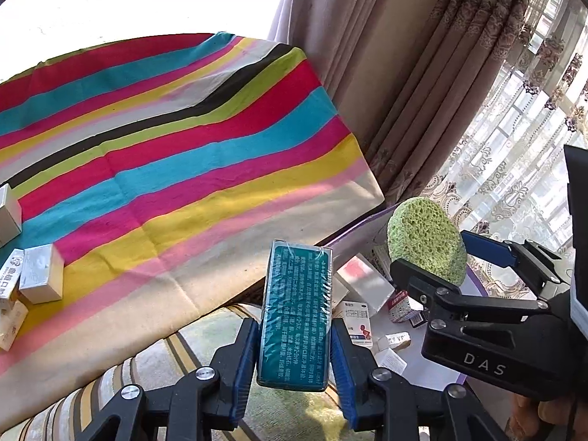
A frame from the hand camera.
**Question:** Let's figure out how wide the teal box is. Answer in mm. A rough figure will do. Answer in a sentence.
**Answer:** The span of the teal box from edge to edge is 30 millimetres.

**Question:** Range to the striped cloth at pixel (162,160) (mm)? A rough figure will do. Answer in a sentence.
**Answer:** In camera coordinates, the striped cloth at pixel (162,160) has a depth of 314 millimetres.

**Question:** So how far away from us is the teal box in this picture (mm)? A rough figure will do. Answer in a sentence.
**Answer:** The distance from the camera to the teal box is 104 millimetres.

